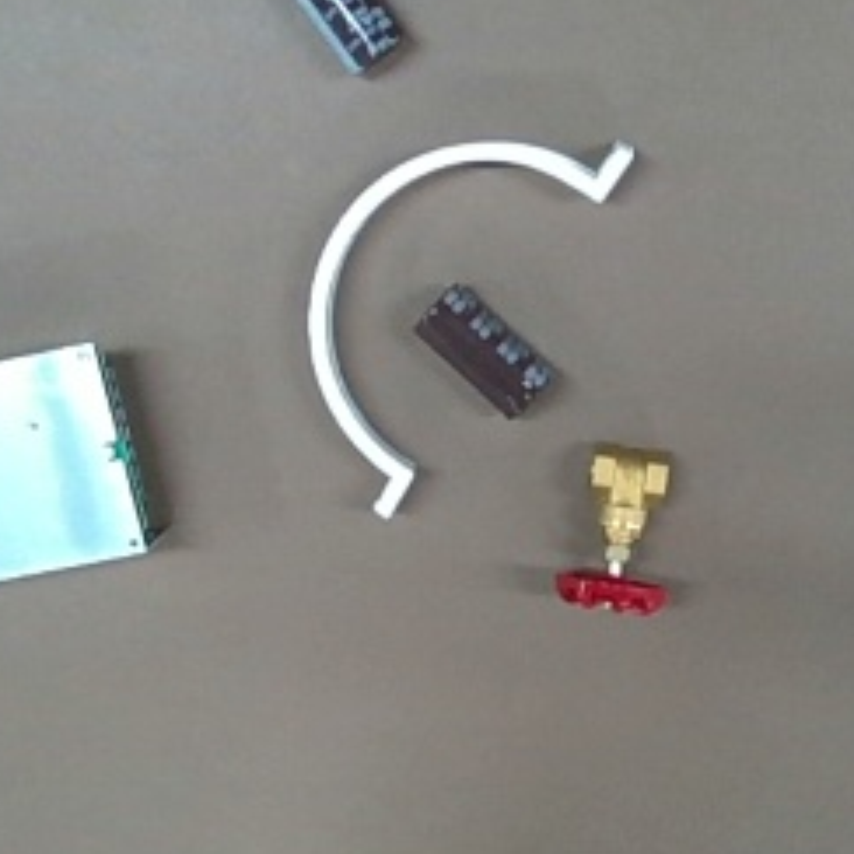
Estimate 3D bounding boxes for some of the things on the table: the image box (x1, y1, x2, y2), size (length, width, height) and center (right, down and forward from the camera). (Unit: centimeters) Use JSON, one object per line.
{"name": "white curved plastic hook", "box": [308, 140, 637, 518], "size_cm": [19.3, 9.2, 2.4], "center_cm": [0.0, -6.6, 61.2]}

